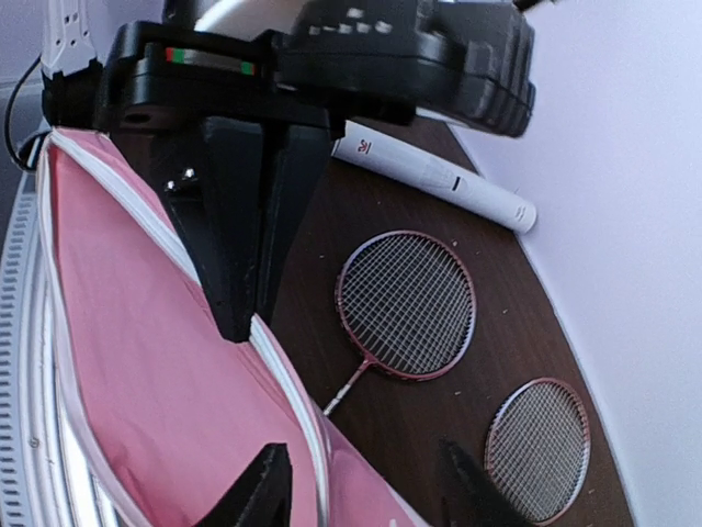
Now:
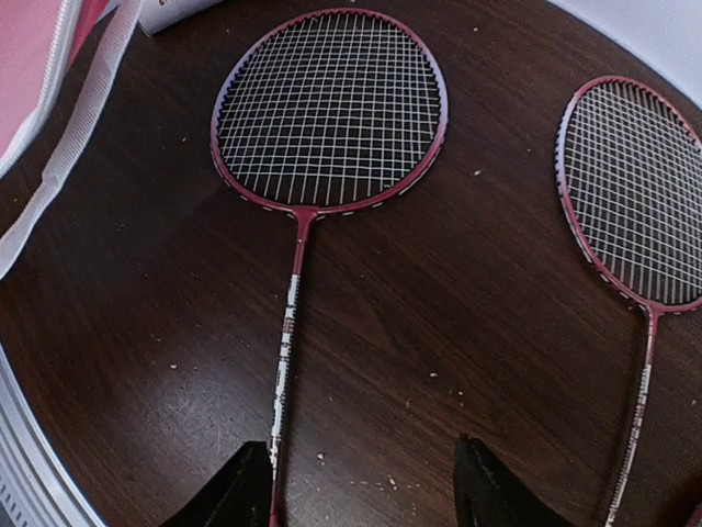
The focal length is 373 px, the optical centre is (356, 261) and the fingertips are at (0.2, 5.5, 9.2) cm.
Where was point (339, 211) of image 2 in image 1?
[385, 368]
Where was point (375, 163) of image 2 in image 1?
[415, 356]
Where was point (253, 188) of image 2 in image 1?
[350, 323]
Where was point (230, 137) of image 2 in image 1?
[351, 283]
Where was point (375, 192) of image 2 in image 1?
[406, 371]
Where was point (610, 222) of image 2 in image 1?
[507, 458]
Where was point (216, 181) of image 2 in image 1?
[329, 301]
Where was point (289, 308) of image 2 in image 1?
[335, 399]
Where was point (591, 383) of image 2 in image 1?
out of view
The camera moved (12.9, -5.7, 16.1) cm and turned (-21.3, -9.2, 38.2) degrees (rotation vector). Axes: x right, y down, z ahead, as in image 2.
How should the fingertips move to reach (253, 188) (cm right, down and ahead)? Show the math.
Match in image 1: (350, 323)
Lens distortion: small
With the camera's turn undone = (350, 323) rotated by (21.3, 9.2, -38.2) degrees = (402, 163)
Parallax in x = 402 − 253 = 149 px
Pixels from centre = 402 − 356 = 46 px
Depth = (focal length × move right − pixels from centre × move ahead) / parallax = (373 × 12.9 − 46 × 16.1) / 149 = (4811.7 − 740.6) / 149 = 4071.1 / 149 = 27.3 cm
Right of the camera ≈ -7.8 cm
Down from the camera ≈ -5.5 cm
Offset = (right, down, depth) − fingertips = (-7.8, -5.5, 27.3) − (0.2, 5.5, 9.2) = (-8.0, -11.0, 18.1) cm
Between the fingers? no
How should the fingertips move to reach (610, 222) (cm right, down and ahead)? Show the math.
Match in image 1: (507, 458)
Lens distortion: too large to triangulate
Estimated depth ≈ 24.2 cm
Right of the camera ≈ 19.7 cm
Down from the camera ≈ -3.0 cm
Offset = (right, down, depth) − fingertips = (19.7, -3.0, 24.2) − (0.2, 5.5, 9.2) = (19.5, -8.5, 15.0) cm
Between the fingers? no
